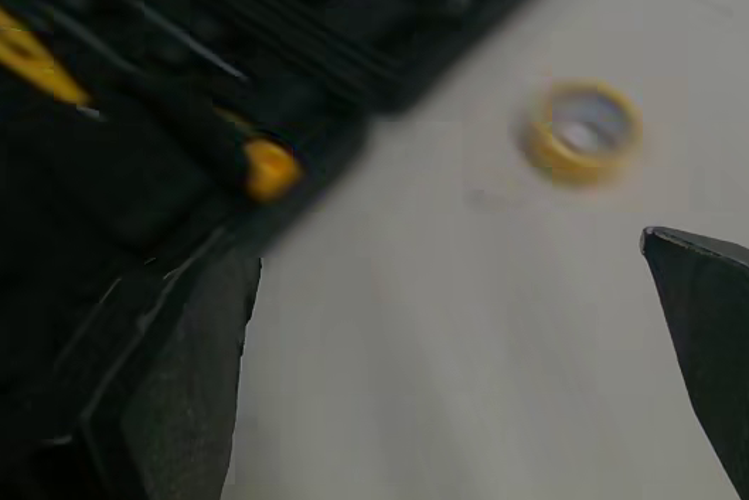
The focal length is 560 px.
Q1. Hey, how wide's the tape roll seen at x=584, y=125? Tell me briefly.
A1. 0.042 m, roughly.

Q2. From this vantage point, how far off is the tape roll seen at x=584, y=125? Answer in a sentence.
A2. The camera is 0.248 m from the tape roll seen at x=584, y=125.

